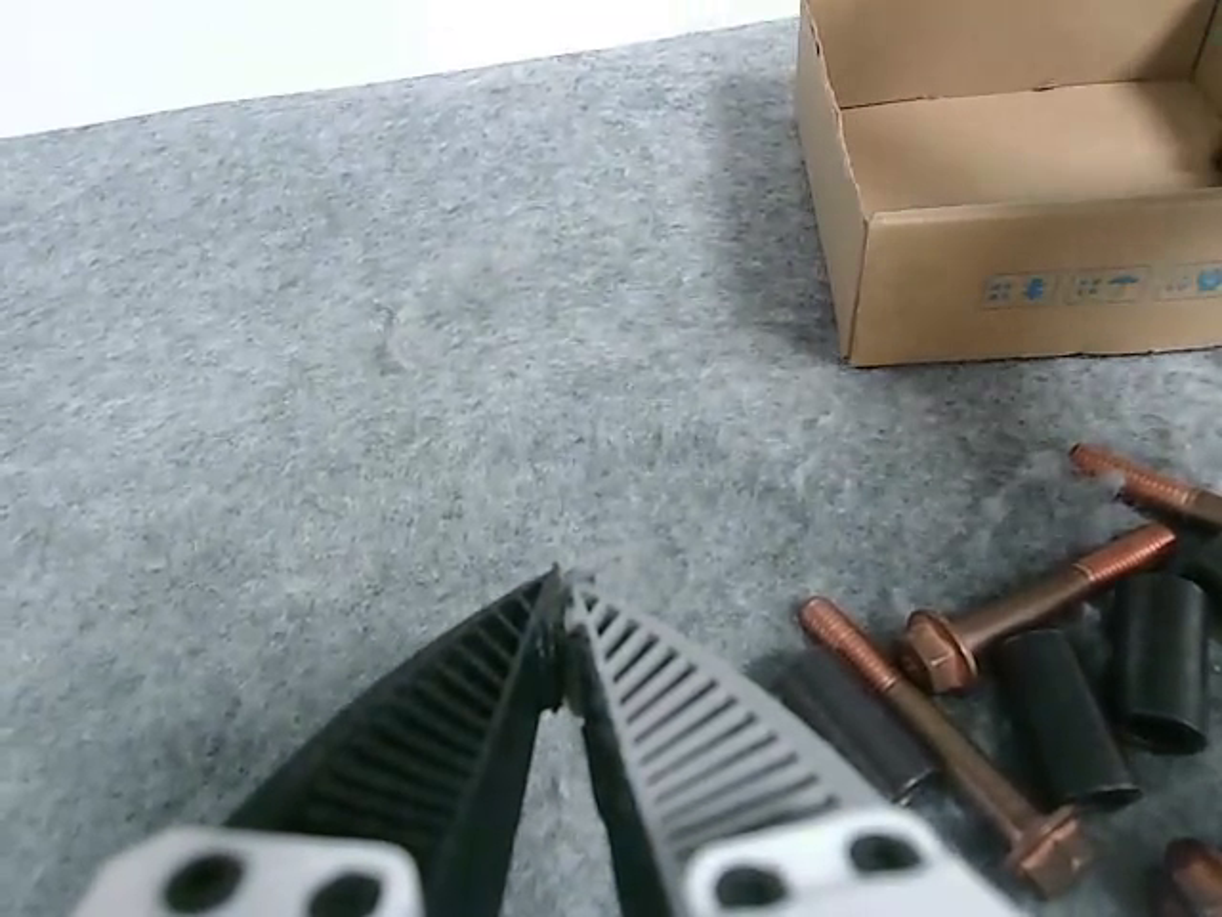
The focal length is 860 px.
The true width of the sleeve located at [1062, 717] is 1.6 centimetres.
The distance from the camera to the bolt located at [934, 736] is 18.0 centimetres.
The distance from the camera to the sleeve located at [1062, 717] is 17.4 centimetres.
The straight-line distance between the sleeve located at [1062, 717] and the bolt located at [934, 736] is 2.5 centimetres.
